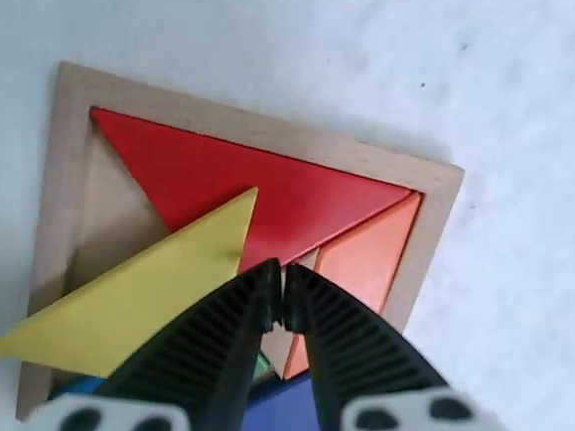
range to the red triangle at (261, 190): 135 mm
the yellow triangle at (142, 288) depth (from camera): 141 mm
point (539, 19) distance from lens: 127 mm
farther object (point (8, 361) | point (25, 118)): Point (8, 361)
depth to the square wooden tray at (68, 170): 132 mm
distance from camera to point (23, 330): 141 mm
